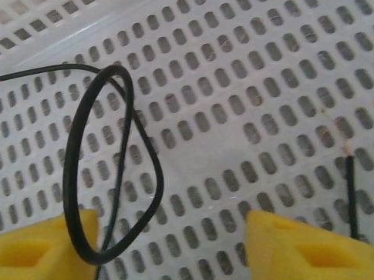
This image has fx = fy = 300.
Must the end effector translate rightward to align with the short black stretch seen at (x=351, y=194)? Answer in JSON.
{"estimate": true}
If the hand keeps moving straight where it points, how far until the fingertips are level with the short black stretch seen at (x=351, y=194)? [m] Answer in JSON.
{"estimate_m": 0.031}
